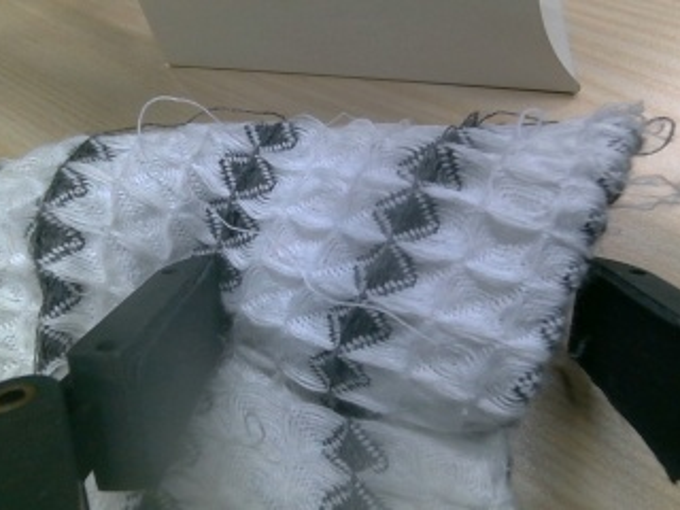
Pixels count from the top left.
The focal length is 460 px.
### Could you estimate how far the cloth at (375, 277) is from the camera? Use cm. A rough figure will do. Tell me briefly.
The cloth at (375, 277) is at a depth of 9 cm.

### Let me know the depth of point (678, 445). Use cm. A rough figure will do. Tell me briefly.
The distance between the lens and point (678, 445) is 7 cm.

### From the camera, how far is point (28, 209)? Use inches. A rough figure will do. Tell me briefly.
In this image, the depth of point (28, 209) is roughly 4 in.

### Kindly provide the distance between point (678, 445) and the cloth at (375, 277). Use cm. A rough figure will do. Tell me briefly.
The distance from point (678, 445) to the cloth at (375, 277) is 5 cm.

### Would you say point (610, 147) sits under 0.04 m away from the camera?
nope

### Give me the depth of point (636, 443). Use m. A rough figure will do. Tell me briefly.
Measured from the camera, point (636, 443) is 0.10 m away.

